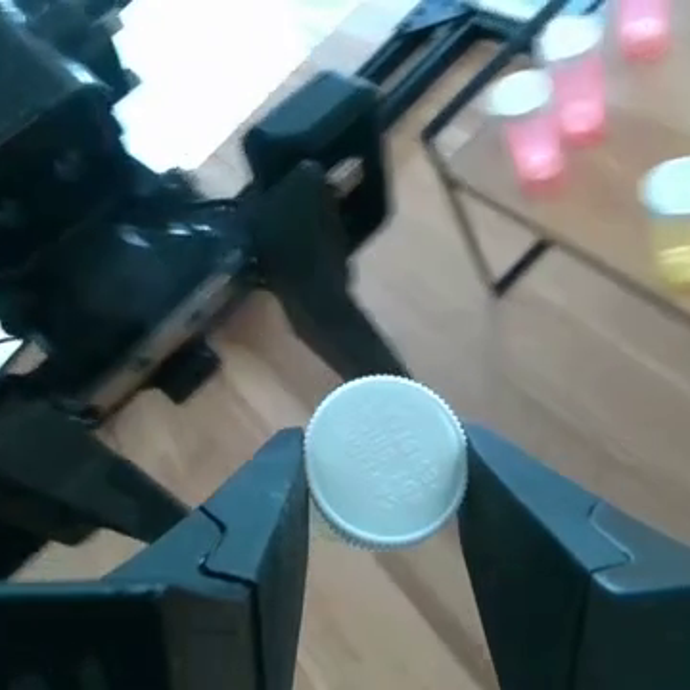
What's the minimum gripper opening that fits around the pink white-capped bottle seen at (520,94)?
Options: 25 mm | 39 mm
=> 25 mm
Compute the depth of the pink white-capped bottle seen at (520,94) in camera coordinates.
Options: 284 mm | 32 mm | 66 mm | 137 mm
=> 284 mm
